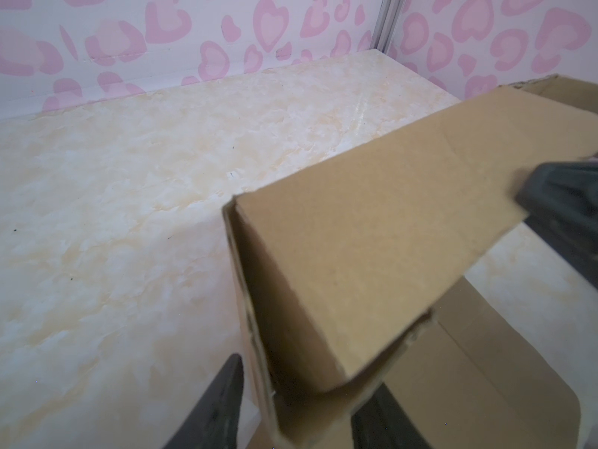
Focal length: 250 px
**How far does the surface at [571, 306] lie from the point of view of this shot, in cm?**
About 25 centimetres

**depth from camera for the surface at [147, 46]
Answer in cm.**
About 37 centimetres

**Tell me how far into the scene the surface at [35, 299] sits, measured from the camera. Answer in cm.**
About 20 centimetres

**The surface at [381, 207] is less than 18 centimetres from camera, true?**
Yes

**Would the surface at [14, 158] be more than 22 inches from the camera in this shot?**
No

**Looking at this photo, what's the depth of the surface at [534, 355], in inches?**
About 8 inches

